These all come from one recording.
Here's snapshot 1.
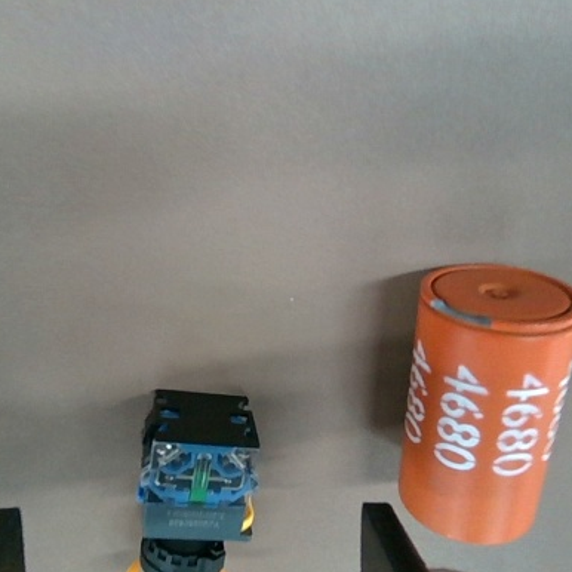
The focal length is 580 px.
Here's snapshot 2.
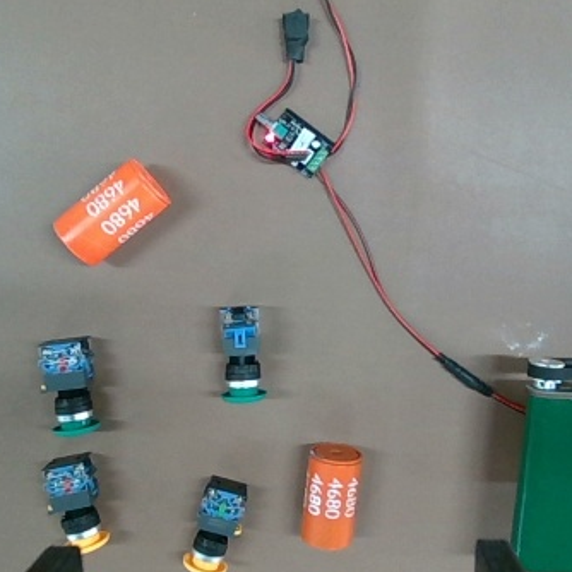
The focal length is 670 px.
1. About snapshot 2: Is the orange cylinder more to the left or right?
left
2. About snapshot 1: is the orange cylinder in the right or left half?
right
